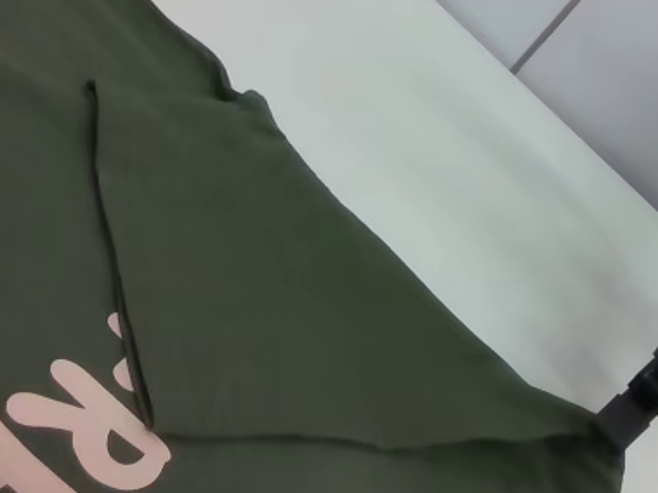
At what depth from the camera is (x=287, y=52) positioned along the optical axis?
0.61 metres

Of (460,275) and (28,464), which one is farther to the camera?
(460,275)

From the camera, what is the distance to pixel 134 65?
49.2 cm

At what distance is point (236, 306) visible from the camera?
415 millimetres

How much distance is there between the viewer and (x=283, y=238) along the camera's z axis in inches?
18.13

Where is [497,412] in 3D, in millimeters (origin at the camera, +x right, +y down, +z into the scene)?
(72, 71, 453)

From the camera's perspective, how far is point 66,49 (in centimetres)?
47.1

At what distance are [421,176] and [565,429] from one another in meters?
0.19

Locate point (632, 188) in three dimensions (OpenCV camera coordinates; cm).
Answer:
(23.3, -4.5, 80.5)

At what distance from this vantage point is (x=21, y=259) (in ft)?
1.21

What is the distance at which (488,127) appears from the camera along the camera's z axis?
71.0 centimetres

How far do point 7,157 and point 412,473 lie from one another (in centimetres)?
19.4

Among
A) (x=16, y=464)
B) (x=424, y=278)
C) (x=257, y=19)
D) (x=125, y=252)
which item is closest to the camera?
(x=16, y=464)

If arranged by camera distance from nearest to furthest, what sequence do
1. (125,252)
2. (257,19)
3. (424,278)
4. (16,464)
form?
(16,464), (125,252), (424,278), (257,19)

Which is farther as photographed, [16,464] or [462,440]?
[462,440]

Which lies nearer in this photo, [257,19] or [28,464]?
[28,464]

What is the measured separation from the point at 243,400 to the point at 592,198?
41.8cm

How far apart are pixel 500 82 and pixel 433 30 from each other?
6.4 cm

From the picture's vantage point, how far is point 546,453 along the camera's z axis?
1.525ft

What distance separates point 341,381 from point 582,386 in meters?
0.17

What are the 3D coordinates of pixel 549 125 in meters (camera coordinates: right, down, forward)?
(0.166, -0.091, 0.787)

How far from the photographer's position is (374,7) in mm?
740

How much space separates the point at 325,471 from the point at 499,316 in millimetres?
184
